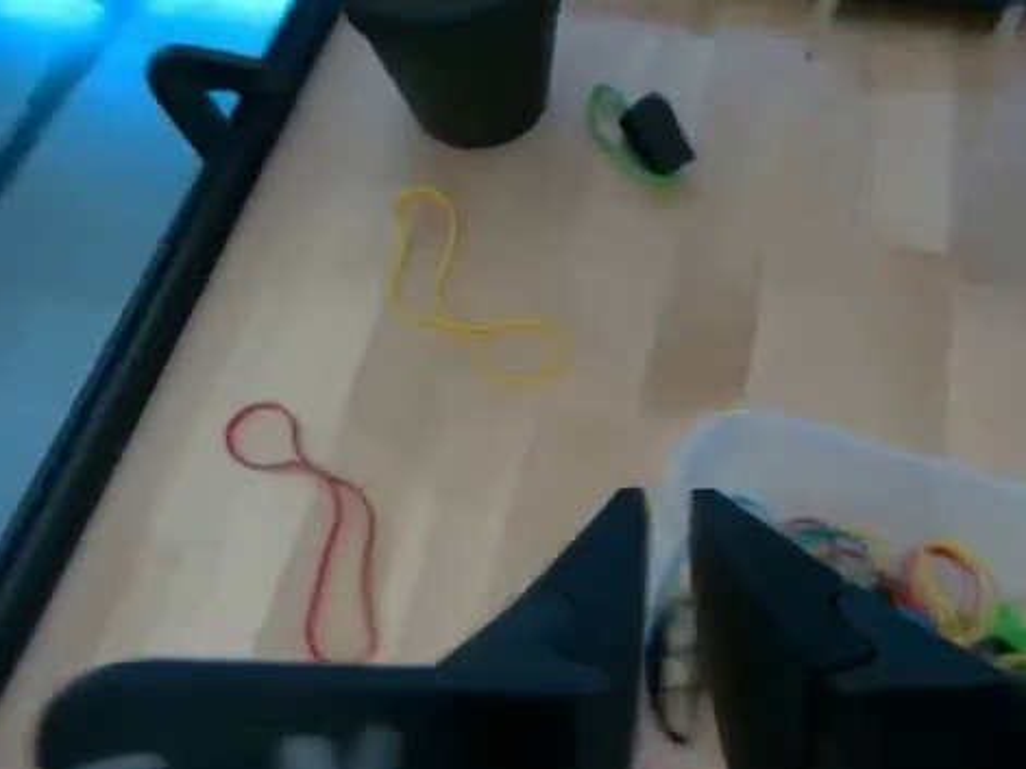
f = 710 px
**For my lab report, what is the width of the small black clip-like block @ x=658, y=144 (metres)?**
Roughly 0.027 m.

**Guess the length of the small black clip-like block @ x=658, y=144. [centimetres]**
Roughly 4.1 cm.

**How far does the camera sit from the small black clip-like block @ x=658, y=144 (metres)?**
Roughly 0.367 m.

